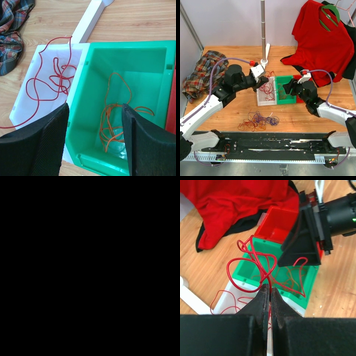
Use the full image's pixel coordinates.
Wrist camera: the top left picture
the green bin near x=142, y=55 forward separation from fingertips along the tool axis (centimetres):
9.1
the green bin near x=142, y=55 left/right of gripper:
right
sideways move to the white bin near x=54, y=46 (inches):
left: 3.1
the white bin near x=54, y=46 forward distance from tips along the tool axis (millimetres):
152
